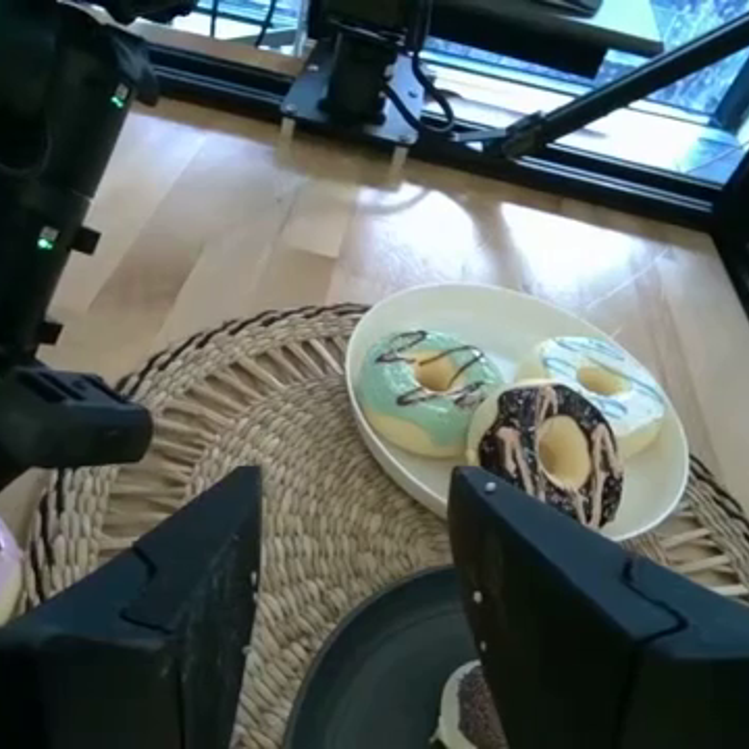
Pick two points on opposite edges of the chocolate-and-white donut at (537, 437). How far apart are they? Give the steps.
Actual size ~ 8.0 cm
Edge pixels: (484, 405), (623, 480)
Size in the image = sqrt((623 - 484)**2 + (480 - 405)**2) = 158 px
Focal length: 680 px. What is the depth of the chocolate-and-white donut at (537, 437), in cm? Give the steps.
Distance from the camera = focal length * actual size / size in the image = 680 * 8.0 / 158 = 34.4 cm
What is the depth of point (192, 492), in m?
0.332
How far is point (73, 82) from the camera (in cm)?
22.5
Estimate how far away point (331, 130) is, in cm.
60.6
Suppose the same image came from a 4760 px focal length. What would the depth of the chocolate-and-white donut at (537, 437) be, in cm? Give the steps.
Distance from the camera = focal length * actual size / size in the image = 4760 * 8.0 / 158 = 241.0 cm
